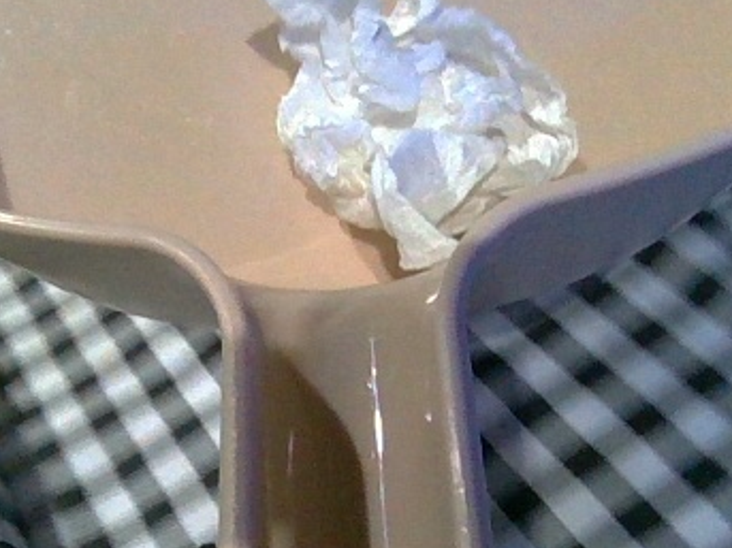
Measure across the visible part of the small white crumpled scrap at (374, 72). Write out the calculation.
True span ≈ 4.3 cm
Endpoints: (290, 157), (443, 4)
Span in the image = √((443 - 290)² + (157 - 4)²) = 216 px
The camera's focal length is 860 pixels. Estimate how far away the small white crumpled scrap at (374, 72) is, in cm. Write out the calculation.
Distance from the camera = focal length × true span / span in the image = 860 × 4.3 / 216 = 17.1 cm
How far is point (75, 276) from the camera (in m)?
0.120
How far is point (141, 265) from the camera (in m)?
0.105
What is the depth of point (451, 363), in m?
0.090
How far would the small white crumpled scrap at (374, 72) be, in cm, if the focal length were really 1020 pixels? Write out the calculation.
Distance from the camera = focal length × true span / span in the image = 1020 × 4.3 / 216 = 20.3 cm
